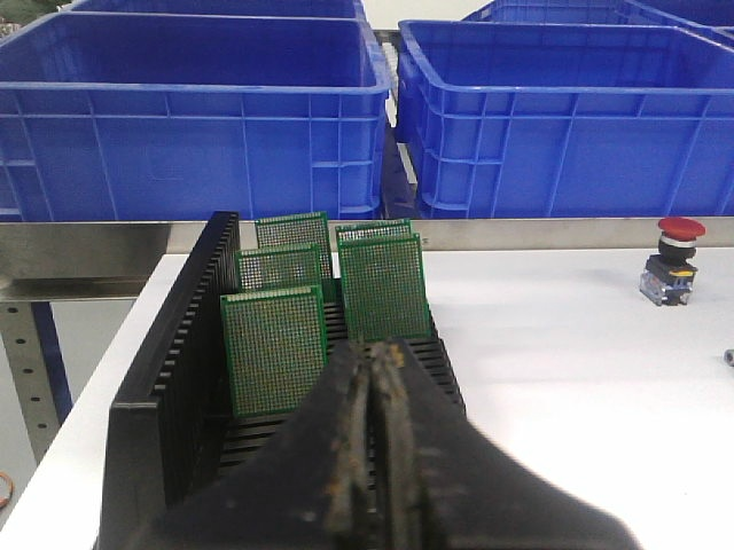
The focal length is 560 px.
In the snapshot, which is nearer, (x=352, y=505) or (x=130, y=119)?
(x=352, y=505)

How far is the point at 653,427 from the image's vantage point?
1.233 ft

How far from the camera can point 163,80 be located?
32.26 inches

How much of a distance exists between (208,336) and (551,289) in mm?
348

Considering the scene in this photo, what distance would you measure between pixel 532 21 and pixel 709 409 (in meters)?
1.61

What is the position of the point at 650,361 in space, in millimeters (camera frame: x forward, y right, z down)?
(445, 222, 88)

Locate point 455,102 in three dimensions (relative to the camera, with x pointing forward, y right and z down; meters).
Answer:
(0.555, 0.087, -0.145)

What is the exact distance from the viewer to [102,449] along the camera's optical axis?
349 millimetres

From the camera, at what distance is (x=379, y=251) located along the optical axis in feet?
1.32

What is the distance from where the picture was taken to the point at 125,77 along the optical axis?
81.2 centimetres

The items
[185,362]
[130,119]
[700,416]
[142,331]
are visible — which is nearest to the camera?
[185,362]

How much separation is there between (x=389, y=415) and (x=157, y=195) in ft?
1.78

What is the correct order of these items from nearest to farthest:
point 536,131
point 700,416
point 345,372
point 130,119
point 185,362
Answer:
point 345,372
point 185,362
point 700,416
point 130,119
point 536,131

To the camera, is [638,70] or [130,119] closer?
[130,119]

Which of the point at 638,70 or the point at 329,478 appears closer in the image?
the point at 329,478

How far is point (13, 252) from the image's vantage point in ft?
1.94

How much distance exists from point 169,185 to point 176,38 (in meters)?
0.32

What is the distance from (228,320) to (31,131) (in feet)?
1.12

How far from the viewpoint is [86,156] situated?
0.55 meters

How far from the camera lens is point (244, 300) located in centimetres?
33.6

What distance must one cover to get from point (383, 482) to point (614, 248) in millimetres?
619

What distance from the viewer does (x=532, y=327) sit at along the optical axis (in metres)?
0.49

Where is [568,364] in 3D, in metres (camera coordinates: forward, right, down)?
(0.439, 0.155, 0.090)
